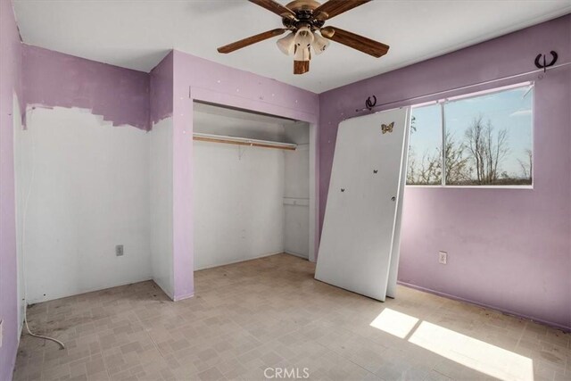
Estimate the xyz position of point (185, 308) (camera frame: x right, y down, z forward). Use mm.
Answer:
(-951, 1115, 2705)

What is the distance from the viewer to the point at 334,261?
3.35 meters

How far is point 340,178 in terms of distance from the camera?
3.53 m

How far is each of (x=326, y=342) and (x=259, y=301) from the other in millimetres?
933

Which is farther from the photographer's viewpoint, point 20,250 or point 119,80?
point 119,80

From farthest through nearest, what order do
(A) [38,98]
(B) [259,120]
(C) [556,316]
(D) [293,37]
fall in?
(B) [259,120] > (A) [38,98] > (C) [556,316] > (D) [293,37]

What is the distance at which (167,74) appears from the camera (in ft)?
9.71

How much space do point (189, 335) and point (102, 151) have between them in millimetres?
2229

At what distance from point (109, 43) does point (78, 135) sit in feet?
3.32

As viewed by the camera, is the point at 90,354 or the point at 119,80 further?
the point at 119,80

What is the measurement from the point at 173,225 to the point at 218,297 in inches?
34.5

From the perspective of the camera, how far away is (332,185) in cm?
362

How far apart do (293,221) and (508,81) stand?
10.6 ft

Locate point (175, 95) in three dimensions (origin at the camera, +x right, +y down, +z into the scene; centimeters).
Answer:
(-110, -95, 285)

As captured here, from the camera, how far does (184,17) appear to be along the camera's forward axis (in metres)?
2.29

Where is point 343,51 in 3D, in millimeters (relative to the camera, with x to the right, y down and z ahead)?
(583, -1389, 2850)

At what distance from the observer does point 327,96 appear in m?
4.10

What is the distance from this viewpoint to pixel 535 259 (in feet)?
7.93

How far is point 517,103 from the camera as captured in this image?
2564 millimetres

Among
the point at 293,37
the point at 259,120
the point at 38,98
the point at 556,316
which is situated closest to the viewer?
the point at 293,37

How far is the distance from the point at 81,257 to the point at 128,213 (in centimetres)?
63

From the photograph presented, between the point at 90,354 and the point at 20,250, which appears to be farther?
the point at 20,250

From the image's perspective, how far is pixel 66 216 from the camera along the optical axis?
2.96 metres
